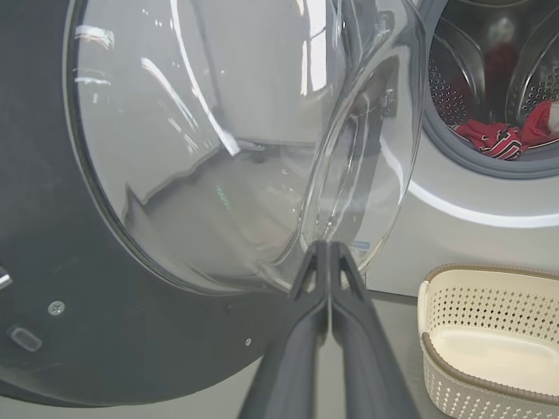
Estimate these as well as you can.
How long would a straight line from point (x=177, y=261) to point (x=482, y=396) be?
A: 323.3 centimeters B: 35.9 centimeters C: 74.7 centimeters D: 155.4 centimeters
B: 35.9 centimeters
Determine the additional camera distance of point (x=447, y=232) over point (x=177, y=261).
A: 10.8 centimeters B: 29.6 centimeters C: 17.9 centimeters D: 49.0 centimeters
B: 29.6 centimeters
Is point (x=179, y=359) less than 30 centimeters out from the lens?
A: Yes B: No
A: Yes
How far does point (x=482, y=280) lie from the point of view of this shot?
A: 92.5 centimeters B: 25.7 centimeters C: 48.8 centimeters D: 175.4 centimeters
C: 48.8 centimeters
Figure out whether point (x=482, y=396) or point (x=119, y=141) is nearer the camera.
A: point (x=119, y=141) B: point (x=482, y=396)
A: point (x=119, y=141)
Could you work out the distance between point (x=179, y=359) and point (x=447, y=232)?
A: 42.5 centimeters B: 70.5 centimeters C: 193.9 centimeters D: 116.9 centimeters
A: 42.5 centimeters
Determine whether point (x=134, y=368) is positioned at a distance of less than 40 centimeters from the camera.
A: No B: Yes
B: Yes
